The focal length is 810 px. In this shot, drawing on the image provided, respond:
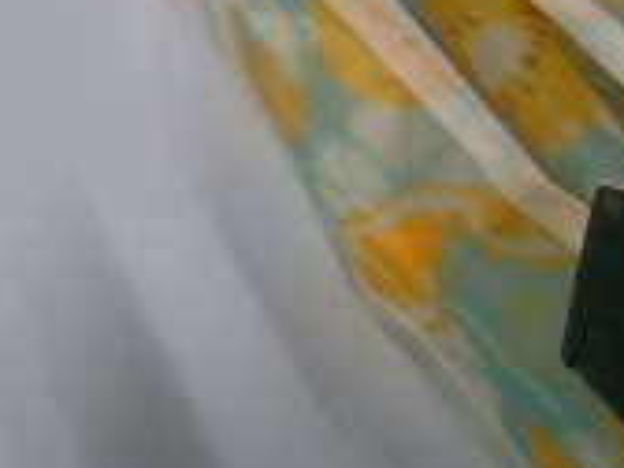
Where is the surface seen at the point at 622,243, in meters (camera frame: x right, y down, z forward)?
(0.030, 0.001, 0.089)

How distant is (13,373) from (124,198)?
0.043 meters

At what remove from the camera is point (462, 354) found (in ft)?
0.469

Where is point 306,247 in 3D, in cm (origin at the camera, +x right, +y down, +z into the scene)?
(-0.2, 0.2, 16.7)

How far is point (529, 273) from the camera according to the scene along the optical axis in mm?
153

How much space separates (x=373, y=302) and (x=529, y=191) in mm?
35

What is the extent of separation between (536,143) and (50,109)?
0.342ft

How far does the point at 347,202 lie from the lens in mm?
162

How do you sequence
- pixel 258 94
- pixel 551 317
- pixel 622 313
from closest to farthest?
pixel 622 313, pixel 551 317, pixel 258 94

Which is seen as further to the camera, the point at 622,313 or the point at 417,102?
the point at 417,102

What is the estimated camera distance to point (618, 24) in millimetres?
159

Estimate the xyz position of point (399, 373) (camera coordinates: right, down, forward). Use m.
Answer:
(0.015, 0.025, 0.156)

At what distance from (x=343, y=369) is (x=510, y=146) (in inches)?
2.04

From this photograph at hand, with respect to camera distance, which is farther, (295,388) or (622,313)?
(295,388)

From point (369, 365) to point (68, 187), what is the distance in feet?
0.241

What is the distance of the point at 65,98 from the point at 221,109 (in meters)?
0.037

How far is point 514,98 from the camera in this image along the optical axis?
16.3 centimetres

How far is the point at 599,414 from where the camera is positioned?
14.8 centimetres

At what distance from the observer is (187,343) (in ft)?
0.514

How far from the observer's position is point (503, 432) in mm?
138

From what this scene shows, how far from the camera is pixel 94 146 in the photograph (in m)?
0.176

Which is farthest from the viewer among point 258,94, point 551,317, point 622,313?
point 258,94
